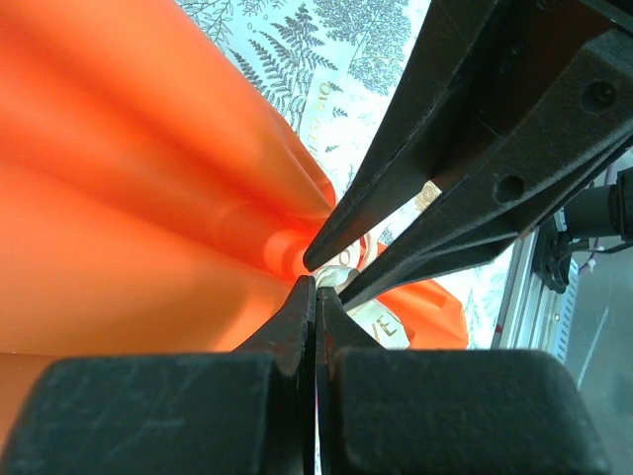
1. How far off is the point at column 615, row 433 from whoever took this picture?
A. 53.7 cm B. 32.6 cm C. 145.9 cm D. 88.6 cm
A. 53.7 cm
2. Which sits further from the lens, the point at column 250, row 268 or the point at column 447, row 318?
A. the point at column 447, row 318 B. the point at column 250, row 268
A. the point at column 447, row 318
3. So how far is the point at column 162, row 312 from the point at column 136, row 342 in cm?
1.6 cm.
4. please estimate depth for the point at column 136, row 342
A. 3.7 cm B. 10.1 cm C. 16.5 cm D. 6.1 cm
C. 16.5 cm
